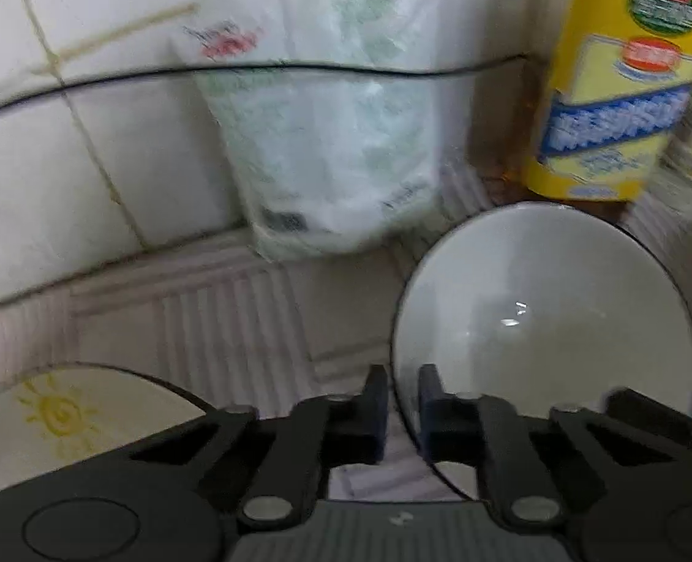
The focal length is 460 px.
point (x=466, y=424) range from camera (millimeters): 93
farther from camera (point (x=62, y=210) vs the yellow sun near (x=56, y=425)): point (x=62, y=210)
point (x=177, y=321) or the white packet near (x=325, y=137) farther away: point (x=177, y=321)
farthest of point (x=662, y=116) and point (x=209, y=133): point (x=209, y=133)
